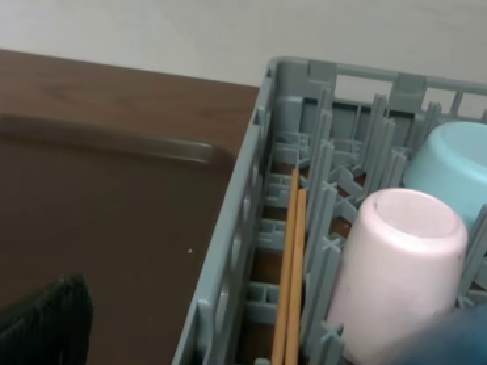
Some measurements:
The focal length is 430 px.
**Estimate depth: the pale pink cup. I need it in cm.**
21.0cm

**What lateral correction lines the TCP up with the pale pink cup? I need it in cm.**
right 5.1cm

